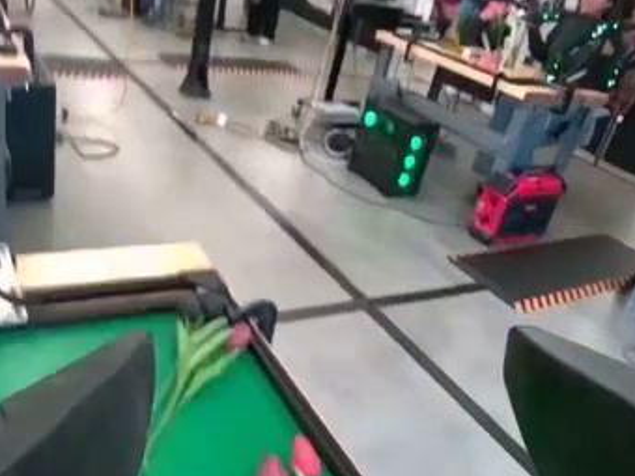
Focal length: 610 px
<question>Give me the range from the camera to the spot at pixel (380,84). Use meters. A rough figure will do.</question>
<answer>3.89 m</answer>
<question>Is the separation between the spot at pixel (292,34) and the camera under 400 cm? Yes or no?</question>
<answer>No</answer>
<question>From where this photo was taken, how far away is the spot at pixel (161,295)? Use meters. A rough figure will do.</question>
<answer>0.88 m</answer>
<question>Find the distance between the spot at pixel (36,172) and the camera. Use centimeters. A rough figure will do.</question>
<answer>261 cm</answer>
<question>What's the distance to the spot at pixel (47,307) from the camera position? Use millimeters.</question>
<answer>803 mm</answer>
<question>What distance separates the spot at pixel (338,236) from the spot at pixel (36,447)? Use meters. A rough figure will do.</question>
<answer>3.08 m</answer>
